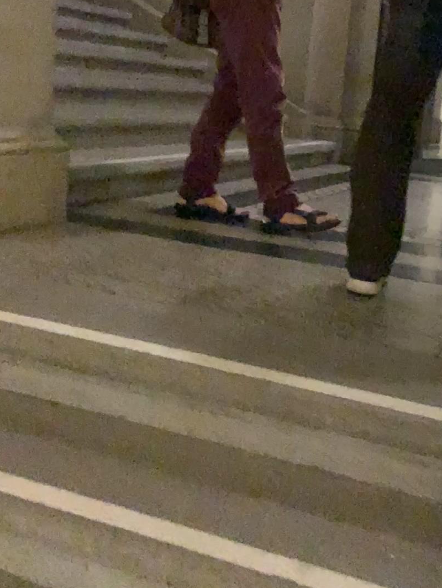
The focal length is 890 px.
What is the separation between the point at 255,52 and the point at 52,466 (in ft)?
6.20

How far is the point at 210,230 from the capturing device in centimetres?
295

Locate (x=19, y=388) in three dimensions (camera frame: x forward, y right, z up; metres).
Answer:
(1.84, -0.40, -0.19)

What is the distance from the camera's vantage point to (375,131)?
2.28 m

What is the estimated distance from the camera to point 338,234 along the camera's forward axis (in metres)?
2.95

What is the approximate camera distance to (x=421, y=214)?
3204mm

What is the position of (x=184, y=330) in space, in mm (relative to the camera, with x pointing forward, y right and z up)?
(1835, -73, -72)

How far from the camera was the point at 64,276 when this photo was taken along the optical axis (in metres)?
2.20

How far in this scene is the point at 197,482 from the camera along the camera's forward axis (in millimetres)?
1517

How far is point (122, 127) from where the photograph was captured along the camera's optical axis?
13.5 ft

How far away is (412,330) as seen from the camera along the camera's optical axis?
1964 mm

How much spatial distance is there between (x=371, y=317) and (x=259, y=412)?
0.53 meters

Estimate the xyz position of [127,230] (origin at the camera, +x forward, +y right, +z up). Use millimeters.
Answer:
(2832, -298, 202)

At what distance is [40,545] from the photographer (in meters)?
1.51
